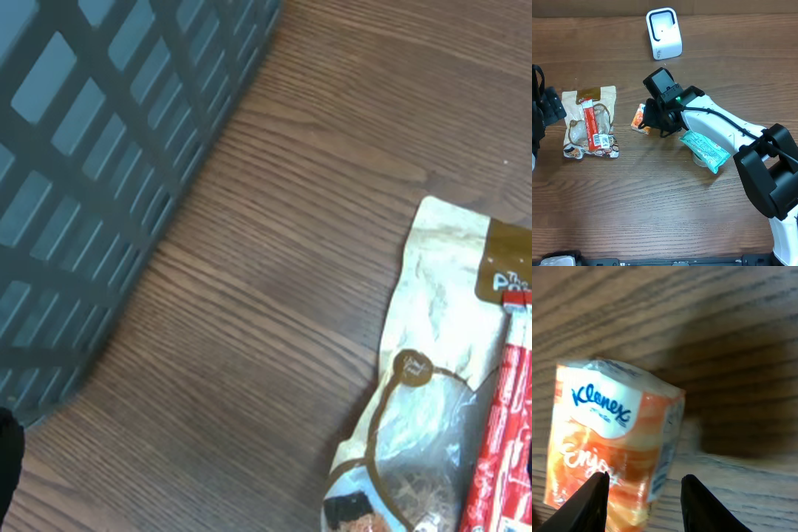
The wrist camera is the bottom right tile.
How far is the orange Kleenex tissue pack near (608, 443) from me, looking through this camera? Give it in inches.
Its depth is about 3.7 inches.
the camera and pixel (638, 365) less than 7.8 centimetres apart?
No
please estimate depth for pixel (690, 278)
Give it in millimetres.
Looks like 99 millimetres.
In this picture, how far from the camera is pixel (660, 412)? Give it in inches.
Estimated at 3.6 inches.
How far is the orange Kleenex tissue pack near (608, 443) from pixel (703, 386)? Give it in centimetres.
4.7 centimetres
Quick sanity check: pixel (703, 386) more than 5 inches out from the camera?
No
